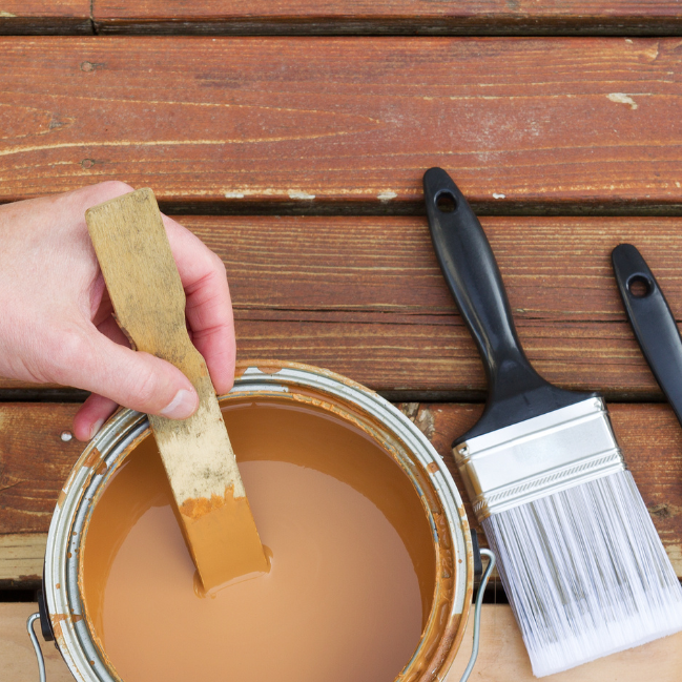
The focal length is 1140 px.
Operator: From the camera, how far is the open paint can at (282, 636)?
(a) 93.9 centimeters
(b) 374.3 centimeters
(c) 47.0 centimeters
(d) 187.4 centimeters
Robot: (c)
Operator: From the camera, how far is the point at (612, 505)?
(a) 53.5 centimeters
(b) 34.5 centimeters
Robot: (a)
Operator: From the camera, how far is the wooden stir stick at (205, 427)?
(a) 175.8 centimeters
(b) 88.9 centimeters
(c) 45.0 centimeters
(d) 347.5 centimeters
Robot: (c)
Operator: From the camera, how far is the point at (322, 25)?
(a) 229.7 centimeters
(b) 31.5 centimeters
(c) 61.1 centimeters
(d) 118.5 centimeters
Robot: (c)
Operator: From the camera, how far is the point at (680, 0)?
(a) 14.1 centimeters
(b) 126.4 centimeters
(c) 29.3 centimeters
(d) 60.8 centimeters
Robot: (d)
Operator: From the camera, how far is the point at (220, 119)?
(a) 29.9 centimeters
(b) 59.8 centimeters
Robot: (b)
